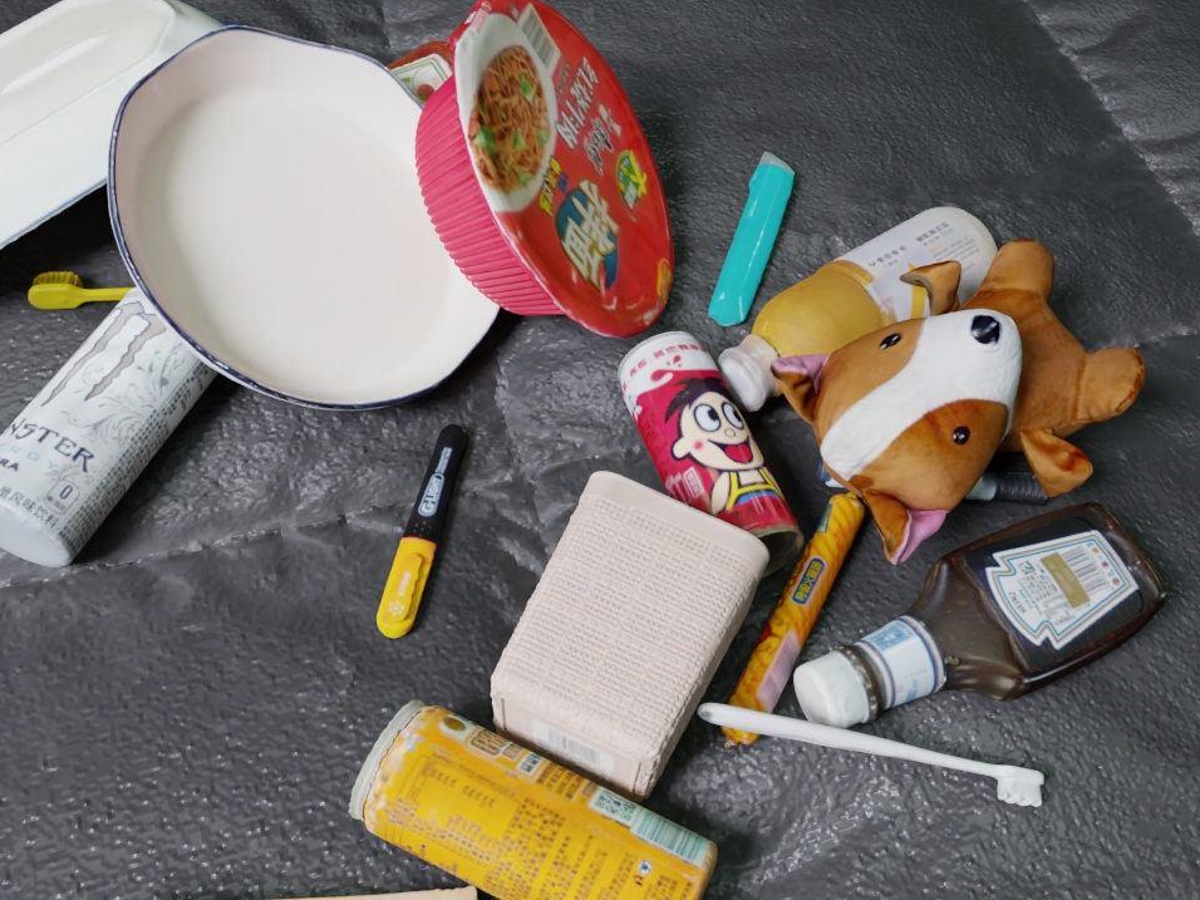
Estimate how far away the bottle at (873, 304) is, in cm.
66.7
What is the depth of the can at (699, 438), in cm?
60.3
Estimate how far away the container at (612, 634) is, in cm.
52.1
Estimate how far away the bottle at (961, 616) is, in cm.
57.7
